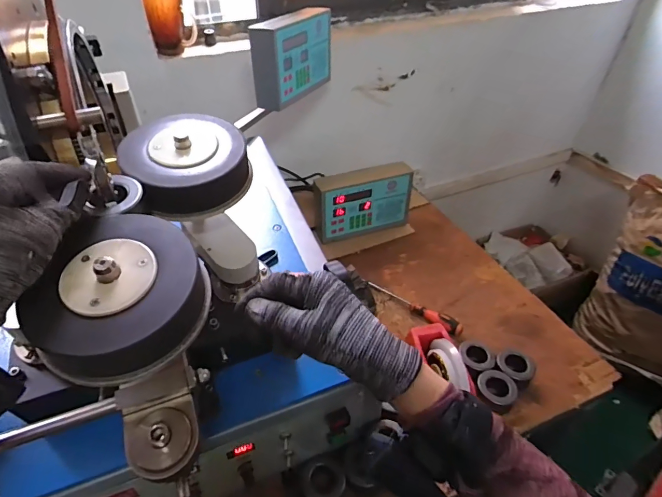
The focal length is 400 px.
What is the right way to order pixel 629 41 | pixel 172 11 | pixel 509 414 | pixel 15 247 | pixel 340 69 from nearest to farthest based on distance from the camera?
pixel 15 247
pixel 509 414
pixel 172 11
pixel 340 69
pixel 629 41

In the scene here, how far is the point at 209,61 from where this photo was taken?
85.3cm

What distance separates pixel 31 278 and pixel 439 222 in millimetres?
903

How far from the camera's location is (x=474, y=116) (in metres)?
1.33

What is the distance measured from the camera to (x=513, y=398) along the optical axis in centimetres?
65.0

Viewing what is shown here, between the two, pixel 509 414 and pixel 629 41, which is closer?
pixel 509 414

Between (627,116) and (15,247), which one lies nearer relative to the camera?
(15,247)

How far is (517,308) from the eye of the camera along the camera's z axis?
820 millimetres

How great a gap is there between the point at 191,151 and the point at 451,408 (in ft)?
1.12

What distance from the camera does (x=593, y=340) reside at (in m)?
1.44

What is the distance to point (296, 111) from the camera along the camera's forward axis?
0.98 metres

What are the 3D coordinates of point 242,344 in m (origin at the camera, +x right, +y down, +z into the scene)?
(-0.106, 0.114, 0.473)

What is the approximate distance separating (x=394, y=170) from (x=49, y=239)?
742 mm

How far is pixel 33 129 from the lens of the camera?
29.1 centimetres

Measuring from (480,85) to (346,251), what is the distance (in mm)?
762

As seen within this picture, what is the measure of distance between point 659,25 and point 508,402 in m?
1.29

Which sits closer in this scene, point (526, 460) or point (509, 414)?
point (526, 460)

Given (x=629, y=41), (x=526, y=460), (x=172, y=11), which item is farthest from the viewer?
(x=629, y=41)

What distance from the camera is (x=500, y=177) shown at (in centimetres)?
142.4

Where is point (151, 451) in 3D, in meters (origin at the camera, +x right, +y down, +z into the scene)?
(-0.150, 0.169, 0.325)

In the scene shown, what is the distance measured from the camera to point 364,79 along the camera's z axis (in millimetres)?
1023

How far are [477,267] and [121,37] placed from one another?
2.878 ft

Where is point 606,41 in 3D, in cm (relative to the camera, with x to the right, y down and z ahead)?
(79.7, -60.3, 122.0)
